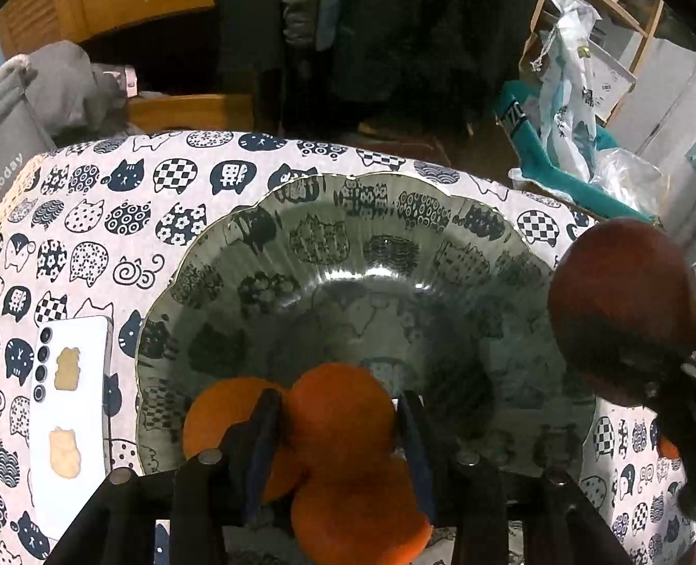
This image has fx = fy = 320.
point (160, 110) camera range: 55 cm
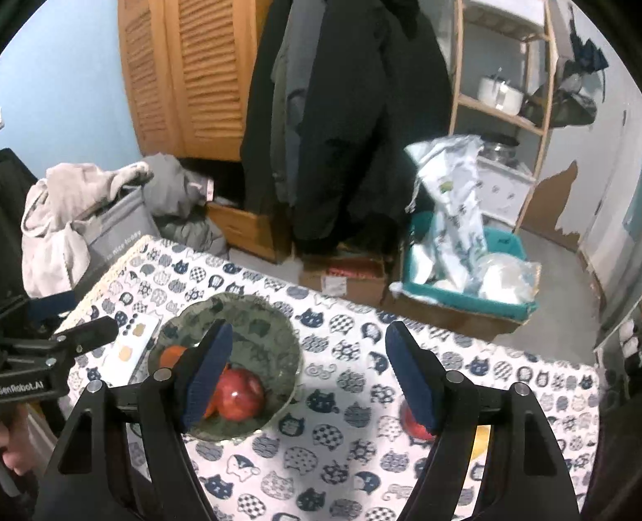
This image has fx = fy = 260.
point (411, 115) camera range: 47 cm
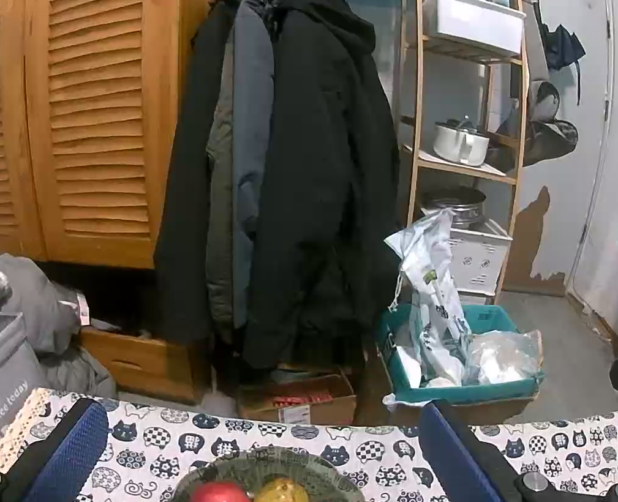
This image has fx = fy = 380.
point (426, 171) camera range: 112 cm
